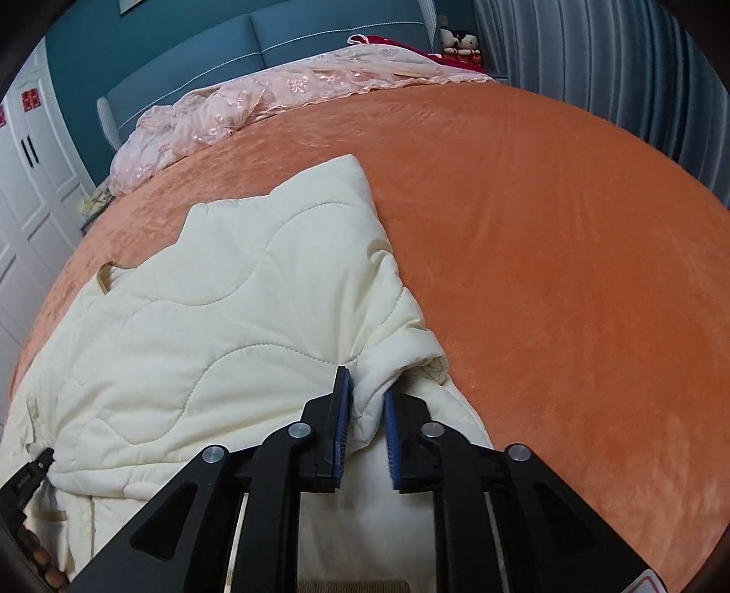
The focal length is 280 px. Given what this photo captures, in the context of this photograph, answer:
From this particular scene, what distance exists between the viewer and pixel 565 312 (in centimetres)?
14.3

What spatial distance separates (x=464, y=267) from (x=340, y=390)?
12.9 cm

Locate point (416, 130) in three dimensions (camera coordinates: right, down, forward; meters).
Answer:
(0.083, -0.288, 0.396)

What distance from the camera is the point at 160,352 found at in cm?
13.5

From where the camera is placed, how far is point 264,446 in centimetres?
6.6

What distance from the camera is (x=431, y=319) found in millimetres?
161

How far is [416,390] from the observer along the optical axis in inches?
4.01

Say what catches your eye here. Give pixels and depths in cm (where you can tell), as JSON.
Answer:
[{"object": "white wardrobe doors", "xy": [44, 189]}, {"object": "teal headboard", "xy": [320, 41]}, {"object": "orange velvet bedspread", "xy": [570, 274], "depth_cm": 16.0}]

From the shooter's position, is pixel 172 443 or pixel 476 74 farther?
pixel 476 74

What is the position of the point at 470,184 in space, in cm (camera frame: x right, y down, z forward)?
(10.4, -12.1, 25.2)

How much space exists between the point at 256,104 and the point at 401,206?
928 millimetres

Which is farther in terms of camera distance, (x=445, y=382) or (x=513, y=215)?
(x=513, y=215)

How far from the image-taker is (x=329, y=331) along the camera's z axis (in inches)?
4.60

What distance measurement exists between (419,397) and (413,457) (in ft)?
0.085

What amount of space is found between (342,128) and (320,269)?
0.467 meters

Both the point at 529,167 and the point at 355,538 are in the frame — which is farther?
the point at 529,167

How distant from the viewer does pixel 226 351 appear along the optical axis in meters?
0.125

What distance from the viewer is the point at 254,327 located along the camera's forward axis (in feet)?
0.428
